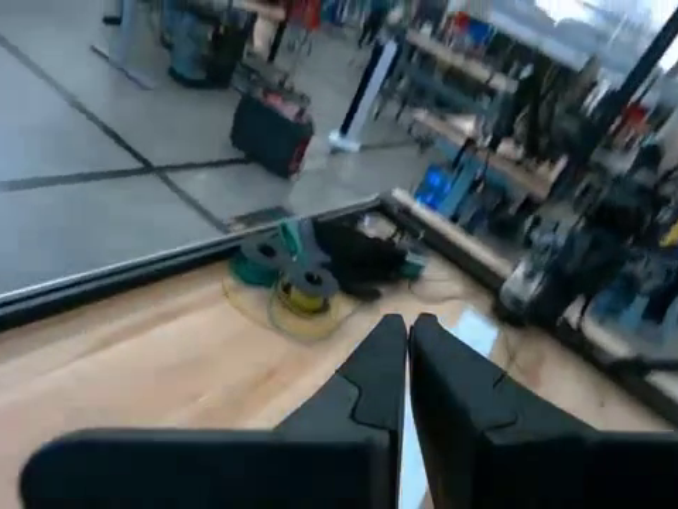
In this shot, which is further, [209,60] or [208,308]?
[209,60]

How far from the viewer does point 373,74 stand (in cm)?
323.3

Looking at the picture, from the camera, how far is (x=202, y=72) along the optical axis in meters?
3.58

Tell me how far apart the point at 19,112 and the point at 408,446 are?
2.74 m

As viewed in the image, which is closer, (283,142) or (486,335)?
(486,335)

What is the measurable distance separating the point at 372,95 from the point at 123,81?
5.649 ft

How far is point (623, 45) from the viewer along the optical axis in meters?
3.24

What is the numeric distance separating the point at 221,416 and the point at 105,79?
3322 millimetres

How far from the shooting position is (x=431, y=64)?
11.367 ft

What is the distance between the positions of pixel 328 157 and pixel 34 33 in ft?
7.25

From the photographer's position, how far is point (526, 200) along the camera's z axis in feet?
5.84

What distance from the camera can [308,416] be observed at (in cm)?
6.2

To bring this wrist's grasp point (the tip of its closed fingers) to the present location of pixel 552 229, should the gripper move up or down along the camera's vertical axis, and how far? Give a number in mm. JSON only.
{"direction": "up", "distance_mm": 54}

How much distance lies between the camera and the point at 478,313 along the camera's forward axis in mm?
724

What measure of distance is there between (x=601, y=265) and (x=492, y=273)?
0.25 meters

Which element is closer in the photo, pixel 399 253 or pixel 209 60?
pixel 399 253

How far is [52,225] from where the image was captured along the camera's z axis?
1880 millimetres

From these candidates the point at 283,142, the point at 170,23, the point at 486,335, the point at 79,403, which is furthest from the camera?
the point at 170,23

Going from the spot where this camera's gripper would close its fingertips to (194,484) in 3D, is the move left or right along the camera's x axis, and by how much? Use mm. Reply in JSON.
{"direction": "left", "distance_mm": 27}

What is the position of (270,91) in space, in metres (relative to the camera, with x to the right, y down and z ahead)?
(-0.454, -1.090, 3.084)

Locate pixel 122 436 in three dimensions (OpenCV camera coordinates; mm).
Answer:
(-17, 14, 35)

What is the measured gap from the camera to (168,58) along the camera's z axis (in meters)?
3.88

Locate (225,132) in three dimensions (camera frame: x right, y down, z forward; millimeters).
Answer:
(-769, -830, 3150)

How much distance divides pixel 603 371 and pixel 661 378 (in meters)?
0.10

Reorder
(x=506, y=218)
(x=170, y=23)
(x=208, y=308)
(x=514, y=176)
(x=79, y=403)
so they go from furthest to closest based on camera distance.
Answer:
(x=170, y=23)
(x=506, y=218)
(x=514, y=176)
(x=208, y=308)
(x=79, y=403)

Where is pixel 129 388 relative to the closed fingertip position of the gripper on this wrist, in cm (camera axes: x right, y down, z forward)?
(-19.8, 9.7, 29.7)

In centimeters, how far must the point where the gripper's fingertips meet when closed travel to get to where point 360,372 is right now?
3.6
